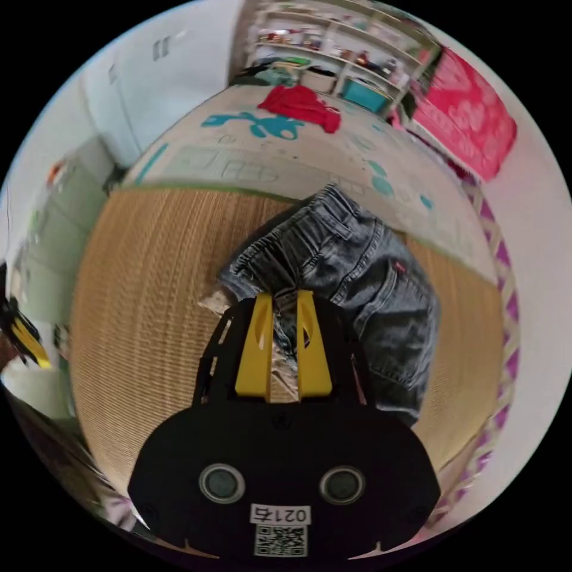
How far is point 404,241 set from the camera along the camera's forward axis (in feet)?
1.644

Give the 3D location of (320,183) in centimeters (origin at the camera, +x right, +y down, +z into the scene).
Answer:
(10.1, -33.8, 47.0)

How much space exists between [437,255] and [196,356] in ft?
2.866

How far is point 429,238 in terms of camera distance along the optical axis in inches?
21.30

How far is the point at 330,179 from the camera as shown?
48.8 cm

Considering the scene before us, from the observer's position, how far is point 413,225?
0.532 m

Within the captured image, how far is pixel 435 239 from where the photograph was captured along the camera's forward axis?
550 millimetres

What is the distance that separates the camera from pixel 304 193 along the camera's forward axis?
0.446 meters

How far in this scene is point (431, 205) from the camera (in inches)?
23.94

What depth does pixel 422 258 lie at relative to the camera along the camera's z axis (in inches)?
19.74

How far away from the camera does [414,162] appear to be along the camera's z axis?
0.699m

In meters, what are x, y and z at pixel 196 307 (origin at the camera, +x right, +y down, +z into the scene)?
(-0.192, 0.034, 0.319)

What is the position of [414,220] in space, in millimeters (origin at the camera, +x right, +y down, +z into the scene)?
(515, -284, 542)
